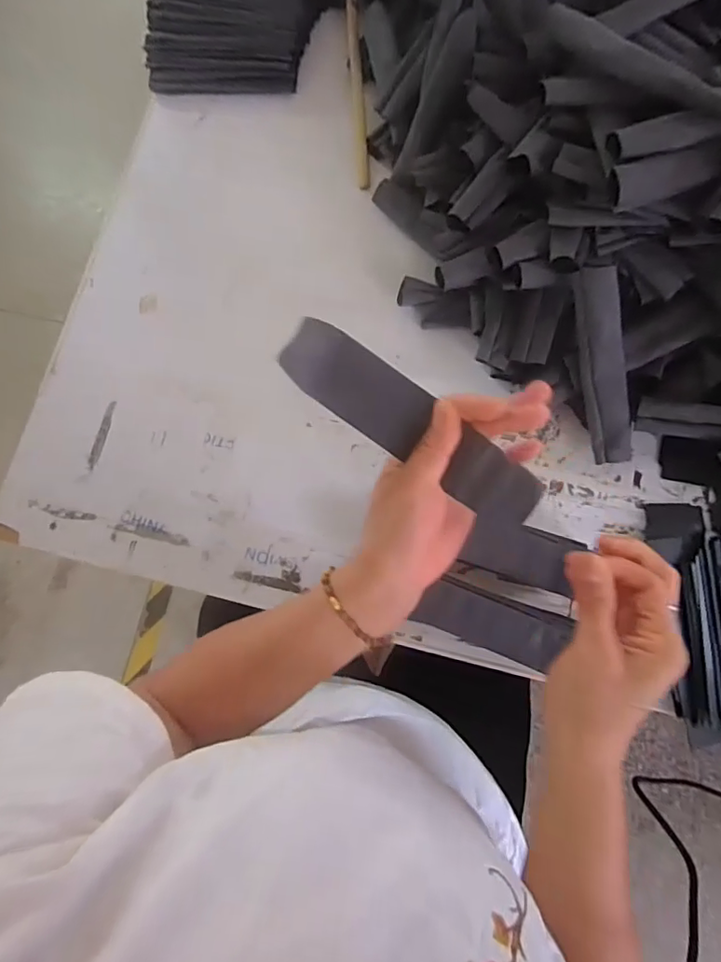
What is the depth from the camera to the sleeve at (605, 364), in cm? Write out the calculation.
Edge pixels: (592, 267), (610, 463)
Real size across the view ≈ 19.2 cm
Size in pixels = √((610 - 592)² + (463 - 267)²) = 197 px
Focal length ≈ 540 px
Depth = focal length · real size / size in pixels = 540 · 19.2 / 197 = 52.6 cm
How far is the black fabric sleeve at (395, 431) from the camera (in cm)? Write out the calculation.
Edge pixels: (290, 339), (532, 512)
Real size across the view ≈ 18.4 cm
Size in pixels = √((532 - 290)² + (512 - 339)²) = 297 px
Depth = focal length · real size / size in pixels = 540 · 18.4 / 297 = 33.5 cm
